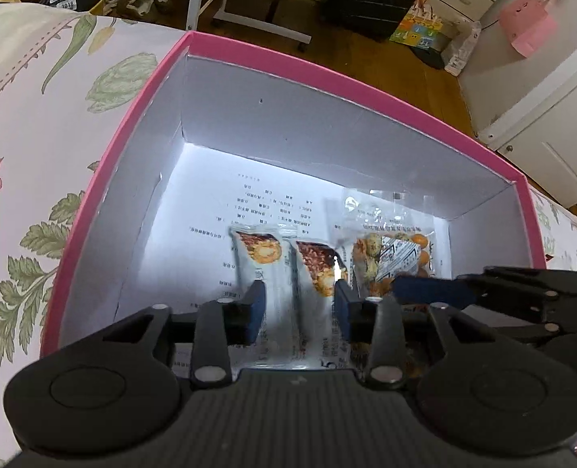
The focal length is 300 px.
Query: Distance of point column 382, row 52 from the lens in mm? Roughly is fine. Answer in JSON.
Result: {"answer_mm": 1163}
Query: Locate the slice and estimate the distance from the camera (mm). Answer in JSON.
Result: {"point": null, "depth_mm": null}
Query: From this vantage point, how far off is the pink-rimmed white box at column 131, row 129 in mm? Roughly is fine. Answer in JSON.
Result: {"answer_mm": 115}
